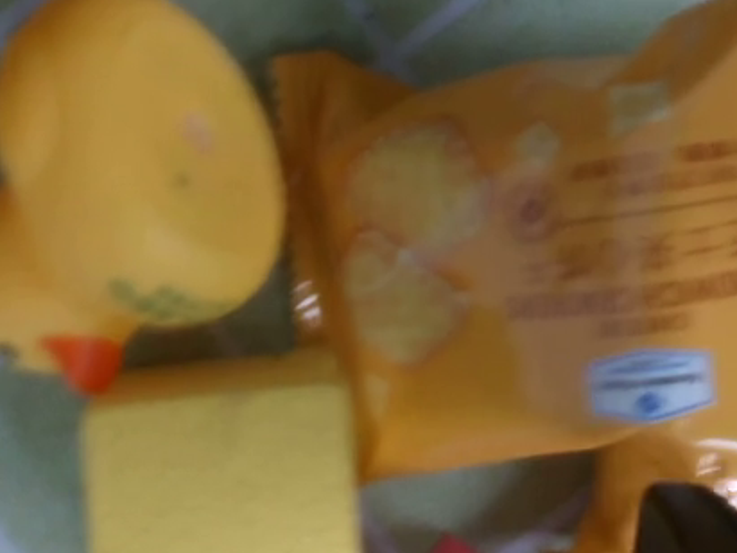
Depth-wise, which is further back, the yellow toy duck at pixel <124, 187> or the point at <43, 498>? Tell me briefly.
The point at <43, 498> lies farther out.
Depth-wise, which is further back, the point at <287, 193> or the point at <140, 148>? Tell me briefly.
The point at <287, 193> lies farther out.
Depth-wise, which is further back, the point at <15, 500> or the yellow block at pixel <223, 519>? Tell me briefly.
The point at <15, 500> lies farther out.
distance from camera to the point at <316, 410>, in cm? Tell me briefly.
The depth is 15.1 centimetres.
Camera-to-point at <402, 205> range, in cm? Tell me briefly.
It's about 16.1 centimetres away.
Quick one: depth of the point at <122, 453>, in cm? Tell me briefly.
Looks like 14.8 centimetres.
I'm wondering how far the point at <122, 453> is from the yellow toy duck at pixel <124, 187>. (Unit: cm) Tell me briefly.
My estimate is 3.7 centimetres.
